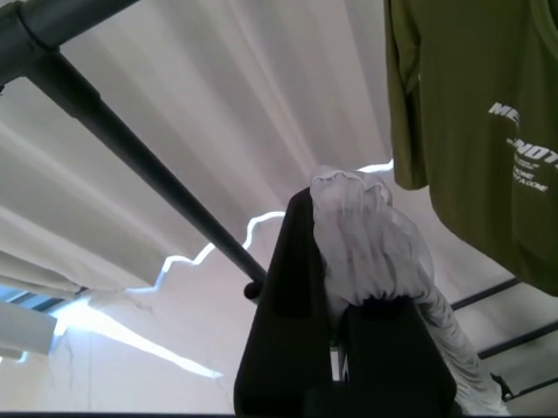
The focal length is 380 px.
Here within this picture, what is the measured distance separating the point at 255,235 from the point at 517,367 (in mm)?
948

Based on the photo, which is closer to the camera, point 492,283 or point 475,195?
point 475,195

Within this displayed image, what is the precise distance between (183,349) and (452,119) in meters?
1.224

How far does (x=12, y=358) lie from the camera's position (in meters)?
1.572

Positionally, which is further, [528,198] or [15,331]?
[15,331]

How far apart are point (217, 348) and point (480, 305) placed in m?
0.857

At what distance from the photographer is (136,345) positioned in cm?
143.7

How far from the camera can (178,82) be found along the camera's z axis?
37.94 inches

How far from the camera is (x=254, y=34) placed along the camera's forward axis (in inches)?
35.65

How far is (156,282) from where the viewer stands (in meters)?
1.545

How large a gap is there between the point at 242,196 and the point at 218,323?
465 mm

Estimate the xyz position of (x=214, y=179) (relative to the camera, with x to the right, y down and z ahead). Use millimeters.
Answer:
(-213, -97, 1279)

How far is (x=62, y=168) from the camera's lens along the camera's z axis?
3.406ft

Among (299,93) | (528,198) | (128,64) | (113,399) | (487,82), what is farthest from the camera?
(113,399)

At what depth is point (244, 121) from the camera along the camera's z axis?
1.118m

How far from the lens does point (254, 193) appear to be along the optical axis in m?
1.389

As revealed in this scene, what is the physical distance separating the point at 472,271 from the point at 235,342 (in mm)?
800

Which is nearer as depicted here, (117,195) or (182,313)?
(117,195)

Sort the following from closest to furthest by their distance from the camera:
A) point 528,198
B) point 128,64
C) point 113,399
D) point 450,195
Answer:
1. point 528,198
2. point 450,195
3. point 128,64
4. point 113,399

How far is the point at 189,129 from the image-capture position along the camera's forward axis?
42.99 inches

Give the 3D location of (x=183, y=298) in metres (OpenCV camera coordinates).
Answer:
(-0.366, 0.347, 1.468)

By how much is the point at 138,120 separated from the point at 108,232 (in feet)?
1.507

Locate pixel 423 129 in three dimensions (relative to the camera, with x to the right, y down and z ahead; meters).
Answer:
(0.197, -0.108, 0.511)
